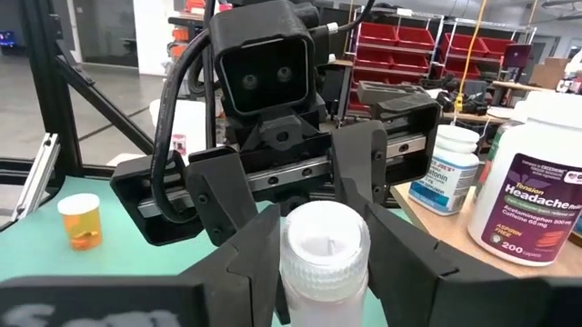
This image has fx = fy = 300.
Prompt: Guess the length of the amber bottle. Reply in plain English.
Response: The longest visible dimension of the amber bottle is 7.6 cm.

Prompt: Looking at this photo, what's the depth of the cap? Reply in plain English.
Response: As far as I can tell, the cap is 9.6 cm from the camera.

